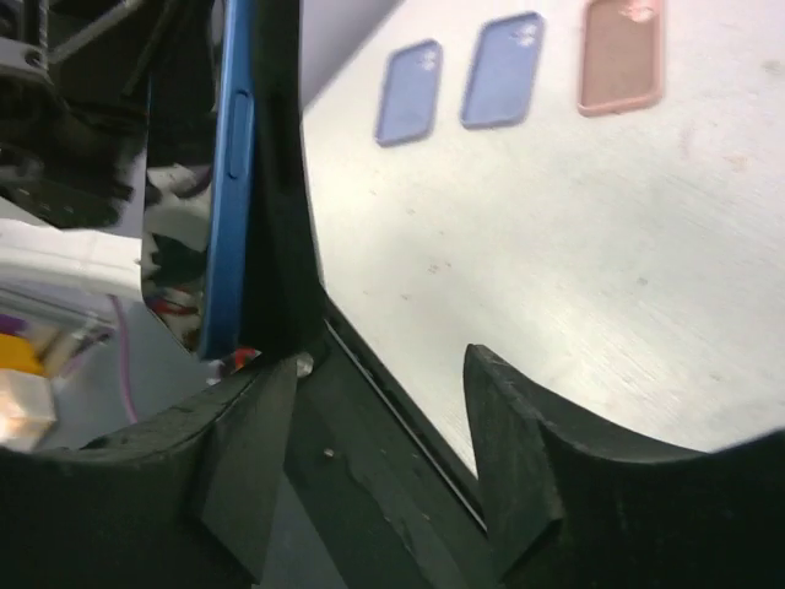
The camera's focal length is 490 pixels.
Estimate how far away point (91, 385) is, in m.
0.737
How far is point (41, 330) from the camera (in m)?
0.868
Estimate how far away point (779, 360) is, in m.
0.343
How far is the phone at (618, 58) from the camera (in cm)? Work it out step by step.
True size ≈ 7.7 cm
Endpoints: (582, 58), (661, 58)
Size in the image = 661 - 582 = 79 px
Distance = focal length × true size / size in the image = 490 × 7.7 / 79 = 47.8 cm
